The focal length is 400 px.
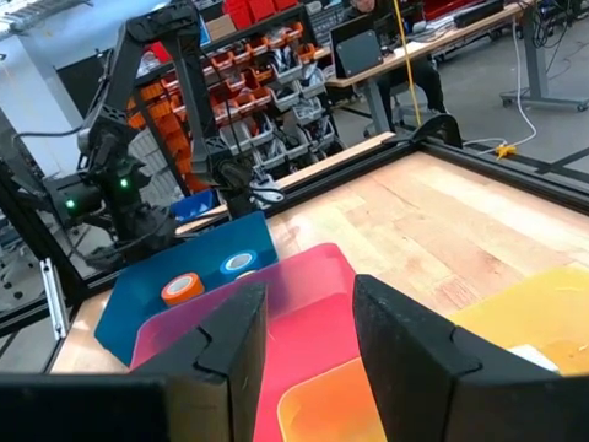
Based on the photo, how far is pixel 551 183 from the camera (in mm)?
518

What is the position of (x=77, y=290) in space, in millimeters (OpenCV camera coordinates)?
(-419, 134, 739)

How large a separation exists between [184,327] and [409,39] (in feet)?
9.002

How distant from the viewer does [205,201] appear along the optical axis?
264.5cm

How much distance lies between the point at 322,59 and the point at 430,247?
2.285 m

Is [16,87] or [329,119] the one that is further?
[16,87]

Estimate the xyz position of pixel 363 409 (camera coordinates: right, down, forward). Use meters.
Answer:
(0.055, 0.150, 0.318)

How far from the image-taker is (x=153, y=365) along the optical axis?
59mm

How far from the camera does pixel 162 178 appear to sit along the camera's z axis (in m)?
2.983

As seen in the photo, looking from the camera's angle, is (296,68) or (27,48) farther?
(27,48)

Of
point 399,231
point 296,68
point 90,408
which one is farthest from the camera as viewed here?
point 296,68

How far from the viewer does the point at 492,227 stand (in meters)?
0.506

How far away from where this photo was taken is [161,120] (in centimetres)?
272.9

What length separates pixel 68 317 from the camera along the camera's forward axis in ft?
2.283

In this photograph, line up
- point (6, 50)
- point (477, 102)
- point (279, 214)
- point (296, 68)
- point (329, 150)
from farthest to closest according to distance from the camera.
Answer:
point (6, 50)
point (477, 102)
point (329, 150)
point (296, 68)
point (279, 214)

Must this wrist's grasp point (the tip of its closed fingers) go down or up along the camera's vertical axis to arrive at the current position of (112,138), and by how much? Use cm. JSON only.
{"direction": "up", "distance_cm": 14.2}

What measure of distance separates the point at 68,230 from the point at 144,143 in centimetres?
245.9

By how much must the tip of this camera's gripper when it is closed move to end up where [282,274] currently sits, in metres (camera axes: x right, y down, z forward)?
(-0.019, 0.044, 0.367)

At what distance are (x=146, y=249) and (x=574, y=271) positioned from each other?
0.553 meters

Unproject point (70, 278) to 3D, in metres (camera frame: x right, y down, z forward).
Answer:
(-0.428, 0.109, 0.729)

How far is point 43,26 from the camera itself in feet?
14.134

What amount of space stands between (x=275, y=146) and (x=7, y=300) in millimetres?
2601

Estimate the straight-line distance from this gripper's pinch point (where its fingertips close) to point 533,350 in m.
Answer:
0.265

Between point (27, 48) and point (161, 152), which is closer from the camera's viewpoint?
point (161, 152)

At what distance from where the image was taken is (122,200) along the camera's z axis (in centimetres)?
60.5

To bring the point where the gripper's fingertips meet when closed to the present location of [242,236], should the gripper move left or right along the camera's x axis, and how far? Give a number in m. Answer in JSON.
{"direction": "left", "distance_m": 0.089}

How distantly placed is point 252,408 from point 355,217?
591mm
